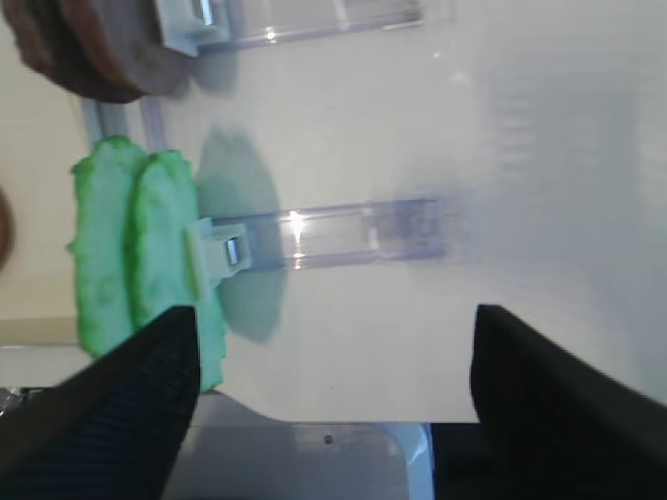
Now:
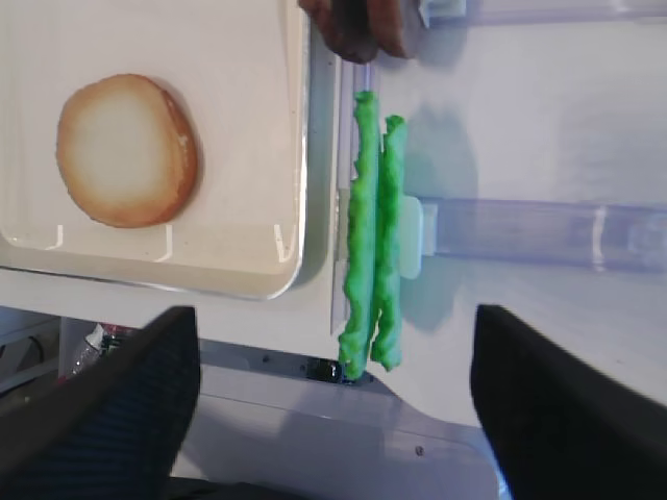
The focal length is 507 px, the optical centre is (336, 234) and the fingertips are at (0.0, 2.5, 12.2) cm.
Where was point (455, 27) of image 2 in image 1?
[227, 51]
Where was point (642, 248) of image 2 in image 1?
[425, 236]
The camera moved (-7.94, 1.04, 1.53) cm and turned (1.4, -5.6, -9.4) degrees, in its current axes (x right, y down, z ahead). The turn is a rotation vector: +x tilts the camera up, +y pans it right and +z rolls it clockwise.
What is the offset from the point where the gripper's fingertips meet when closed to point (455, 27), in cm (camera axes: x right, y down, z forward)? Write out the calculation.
In image 1: (227, 51)
Lens distortion: small
Corrected for the turn = (227, 51) rotated by (-1.4, 5.6, 9.4) degrees = (308, 56)
Shift in x = 308 - 455 = -147 px
Pixels from centre = 308 - 336 = -28 px
Depth = (focal length · move right - pixels from centre · move ahead) / shift = (507 · (-7.94) - (-28) · 1.53) / (-147) = (-4025.58 - (-42.84)) / (-147) = -3982.74 / (-147) = 27.1 cm
Right of the camera ≈ 6.3 cm
Down from the camera ≈ -10.9 cm
From the fingertips = (right, down, depth) - fingertips = (6.3, -10.9, 27.1) - (0.0, 2.5, 12.2) = (6.3, -13.4, 14.9) cm
Would closing now pinch that exact spot? no
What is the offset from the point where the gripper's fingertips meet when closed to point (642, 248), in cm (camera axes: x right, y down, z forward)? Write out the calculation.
In image 1: (425, 236)
Lens distortion: small
Corrected for the turn = (425, 236) rotated by (-1.4, 5.6, 9.4) degrees = (474, 267)
Shift in x = 474 - 642 = -168 px
Pixels from centre = 474 - 336 = 138 px
Depth = (focal length · move right - pixels from centre · move ahead) / shift = (507 · (-7.94) - 138 · 1.53) / (-168) = (-4025.58 - 211.14) / (-168) = -4236.72 / (-168) = 25.2 cm
Right of the camera ≈ 15.0 cm
Down from the camera ≈ 0.7 cm
From the fingertips = (right, down, depth) - fingertips = (15.0, 0.7, 25.2) - (0.0, 2.5, 12.2) = (15.0, -1.8, 13.0) cm
Would closing now pinch that exact spot? no
